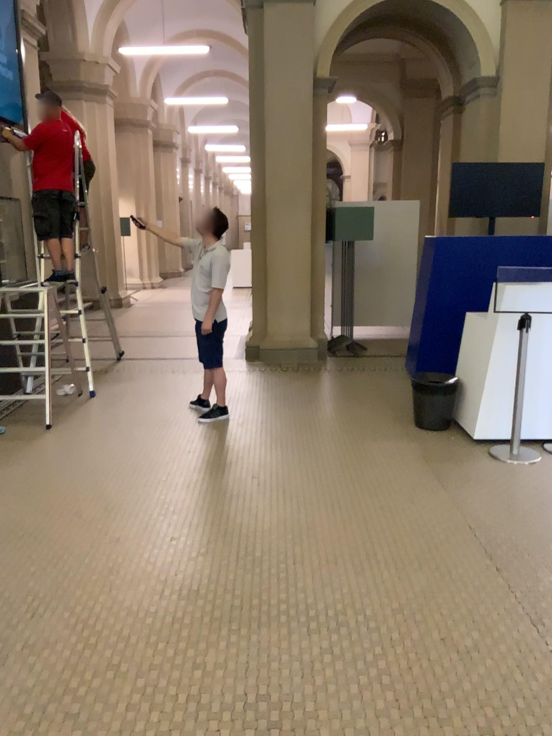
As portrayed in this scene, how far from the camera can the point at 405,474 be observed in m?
3.95

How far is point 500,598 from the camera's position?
263 cm

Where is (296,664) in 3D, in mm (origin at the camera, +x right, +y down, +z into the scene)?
(69, 1088, 2244)

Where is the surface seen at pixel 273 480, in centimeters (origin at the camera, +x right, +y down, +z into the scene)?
(-3, 72, 390)

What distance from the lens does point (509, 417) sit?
14.6ft

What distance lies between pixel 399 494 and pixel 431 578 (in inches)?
35.2

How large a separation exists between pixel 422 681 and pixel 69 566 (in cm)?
167

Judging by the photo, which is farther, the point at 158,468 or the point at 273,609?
the point at 158,468

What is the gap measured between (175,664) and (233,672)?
22cm

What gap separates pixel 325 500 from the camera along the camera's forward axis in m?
3.59

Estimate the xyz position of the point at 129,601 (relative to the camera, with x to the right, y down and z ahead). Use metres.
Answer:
(-0.63, 1.00, 2.62)

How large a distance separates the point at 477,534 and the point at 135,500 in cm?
191

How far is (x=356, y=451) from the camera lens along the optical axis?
4.37 metres

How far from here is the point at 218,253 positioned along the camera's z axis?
4816 mm

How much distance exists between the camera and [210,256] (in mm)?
4812

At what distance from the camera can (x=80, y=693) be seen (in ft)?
6.95

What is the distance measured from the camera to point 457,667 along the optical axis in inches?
87.4

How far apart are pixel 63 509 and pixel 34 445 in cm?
118

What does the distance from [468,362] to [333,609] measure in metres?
2.78

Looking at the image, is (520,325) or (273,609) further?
(520,325)
